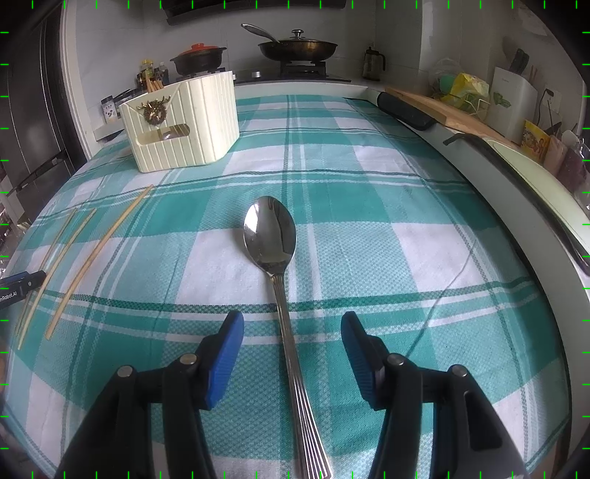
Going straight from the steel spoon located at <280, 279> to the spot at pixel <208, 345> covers 3 inches.
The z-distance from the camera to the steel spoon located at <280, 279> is 6 inches.
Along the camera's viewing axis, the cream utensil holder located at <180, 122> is 9 inches out.
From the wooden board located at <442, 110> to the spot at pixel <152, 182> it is 20 inches.
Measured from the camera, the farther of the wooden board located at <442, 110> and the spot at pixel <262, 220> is the wooden board located at <442, 110>.
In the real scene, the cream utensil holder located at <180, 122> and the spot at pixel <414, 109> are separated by 17 inches, point to point.
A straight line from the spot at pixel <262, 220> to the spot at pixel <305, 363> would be 4 inches long.
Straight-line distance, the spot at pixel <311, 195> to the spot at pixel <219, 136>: 7 inches.
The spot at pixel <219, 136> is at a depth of 11 inches.
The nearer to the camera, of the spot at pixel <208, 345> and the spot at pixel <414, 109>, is the spot at pixel <208, 345>.
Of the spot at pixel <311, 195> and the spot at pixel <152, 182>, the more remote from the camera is the spot at pixel <152, 182>.
